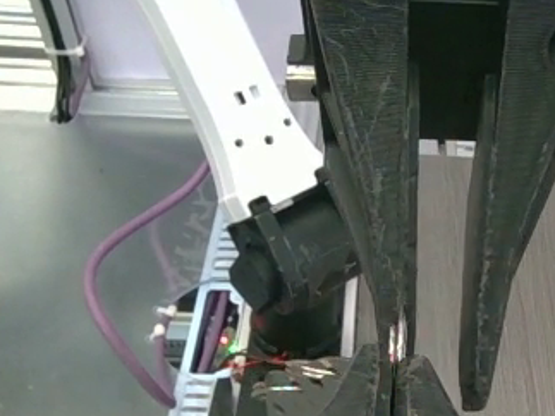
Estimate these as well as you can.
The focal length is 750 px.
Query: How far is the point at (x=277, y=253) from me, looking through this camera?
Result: roughly 17.9 inches
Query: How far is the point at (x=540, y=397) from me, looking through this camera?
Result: roughly 20.4 inches
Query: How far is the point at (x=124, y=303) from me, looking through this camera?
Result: roughly 24.0 inches
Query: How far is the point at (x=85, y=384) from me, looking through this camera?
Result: roughly 21.9 inches
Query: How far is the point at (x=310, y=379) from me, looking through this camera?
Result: roughly 21.0 inches
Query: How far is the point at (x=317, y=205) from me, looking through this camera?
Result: roughly 18.5 inches
